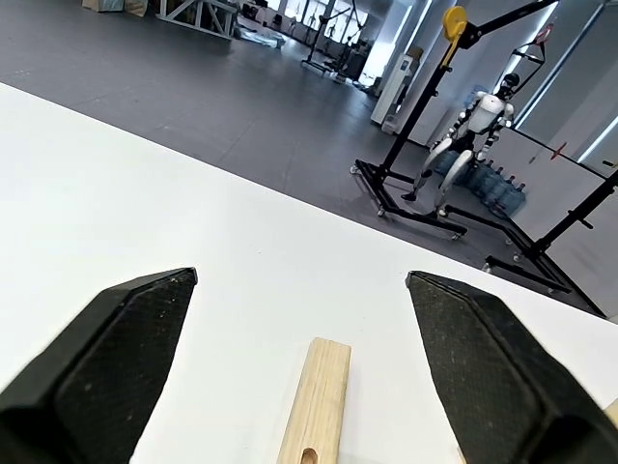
So how far away from us is the point at (x=65, y=220) in this picture in metres?
0.282 meters
What's the camera's distance to the point at (x=434, y=265) in metres?
0.498 meters
how far away is the point at (x=27, y=305) from the camera in this shot
Answer in metres.
0.213 meters
The point at (x=450, y=378): more than 0.2 meters from the lens or not? (yes/no)
No
Which of these is closer to the viewer: the point at (x=138, y=301) or the point at (x=317, y=450)?
The point at (x=138, y=301)
How far is the point at (x=250, y=262) from where the picture was taken in metres?
0.336 meters
